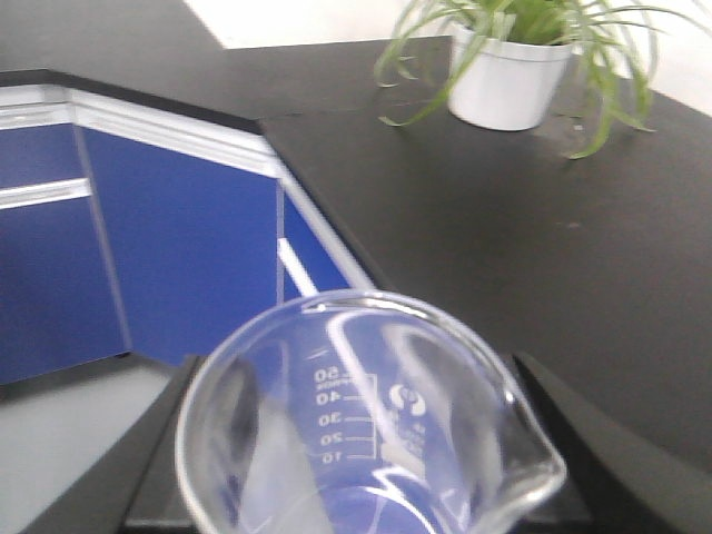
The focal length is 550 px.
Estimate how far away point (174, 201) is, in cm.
93.6
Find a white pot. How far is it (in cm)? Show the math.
Location: (507, 86)
Opposite edges: (487, 127), (524, 44)
Span in pixels = sqrt((524 - 487)^2 + (127 - 44)^2) = 91 px
Actual span ≈ 13.2 cm
Distance = focal length * actual span / span in pixels = 550 * 13.2 / 91 = 79.8 cm
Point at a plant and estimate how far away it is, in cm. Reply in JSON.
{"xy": [580, 28], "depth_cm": 73.1}
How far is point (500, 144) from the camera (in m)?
0.84
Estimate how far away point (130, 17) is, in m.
1.14
